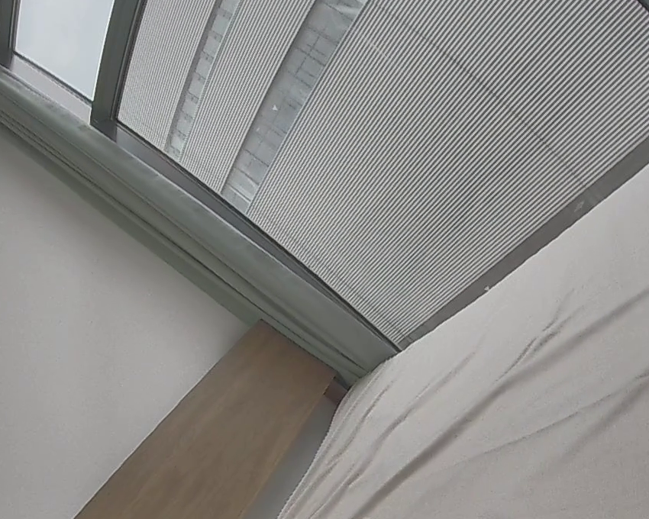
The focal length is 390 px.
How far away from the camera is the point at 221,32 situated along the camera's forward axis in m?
1.341

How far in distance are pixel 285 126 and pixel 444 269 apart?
0.724 meters

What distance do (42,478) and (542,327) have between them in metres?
1.339

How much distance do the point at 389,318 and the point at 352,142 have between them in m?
0.649

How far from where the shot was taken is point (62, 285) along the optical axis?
1.339 meters

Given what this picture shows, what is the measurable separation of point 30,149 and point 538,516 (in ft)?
7.561

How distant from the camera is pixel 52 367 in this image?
1106 millimetres

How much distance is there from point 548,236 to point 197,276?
4.286 feet

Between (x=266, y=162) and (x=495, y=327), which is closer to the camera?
(x=495, y=327)

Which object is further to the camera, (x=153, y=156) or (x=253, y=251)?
(x=153, y=156)

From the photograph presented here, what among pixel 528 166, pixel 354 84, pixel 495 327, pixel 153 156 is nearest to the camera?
pixel 495 327

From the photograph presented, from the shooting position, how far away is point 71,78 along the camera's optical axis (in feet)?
5.580

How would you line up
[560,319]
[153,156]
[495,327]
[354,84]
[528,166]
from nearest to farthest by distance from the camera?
[560,319]
[495,327]
[528,166]
[354,84]
[153,156]

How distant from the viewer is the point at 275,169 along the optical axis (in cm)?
149.5

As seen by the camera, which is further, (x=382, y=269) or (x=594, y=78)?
(x=382, y=269)

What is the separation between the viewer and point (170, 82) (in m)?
1.510

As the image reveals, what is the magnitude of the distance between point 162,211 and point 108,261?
1.054ft

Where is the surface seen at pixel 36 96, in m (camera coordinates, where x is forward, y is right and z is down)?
(1.537, -1.234, -0.819)

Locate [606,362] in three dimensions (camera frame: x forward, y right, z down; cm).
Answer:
(47.9, 39.6, 11.5)

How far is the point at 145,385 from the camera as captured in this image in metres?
1.235

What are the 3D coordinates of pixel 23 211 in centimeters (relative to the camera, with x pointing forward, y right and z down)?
(147.5, -126.8, -29.2)

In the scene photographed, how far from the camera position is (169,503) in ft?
3.068

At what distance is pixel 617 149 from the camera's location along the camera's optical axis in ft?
3.248
